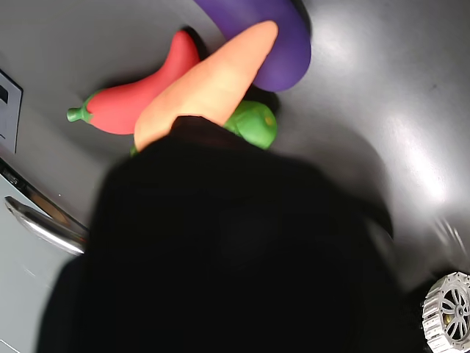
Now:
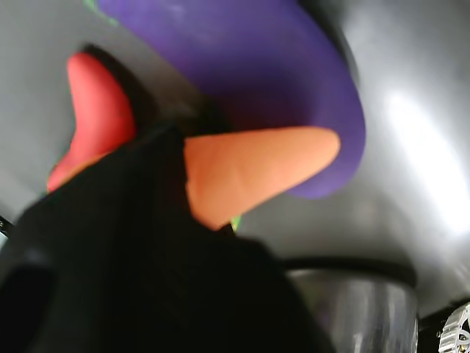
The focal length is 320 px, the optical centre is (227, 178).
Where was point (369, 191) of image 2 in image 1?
[333, 114]
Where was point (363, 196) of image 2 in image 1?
[329, 119]
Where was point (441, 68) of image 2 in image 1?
[369, 13]
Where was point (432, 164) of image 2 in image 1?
[378, 90]
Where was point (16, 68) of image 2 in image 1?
[82, 14]
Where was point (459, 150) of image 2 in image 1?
[399, 78]
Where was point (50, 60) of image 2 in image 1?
[112, 9]
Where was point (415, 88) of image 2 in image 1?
[352, 27]
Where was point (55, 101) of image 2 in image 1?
[108, 40]
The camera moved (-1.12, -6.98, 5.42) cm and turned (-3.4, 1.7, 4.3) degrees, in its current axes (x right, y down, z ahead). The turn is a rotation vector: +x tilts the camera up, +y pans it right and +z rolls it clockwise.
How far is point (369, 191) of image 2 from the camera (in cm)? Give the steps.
Match in image 1: (333, 114)
Lens distortion: too large to triangulate
Depth ≈ 15.6 cm
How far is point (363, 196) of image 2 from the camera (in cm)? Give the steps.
Match in image 1: (329, 119)
Lens distortion: too large to triangulate
Depth ≈ 16.0 cm
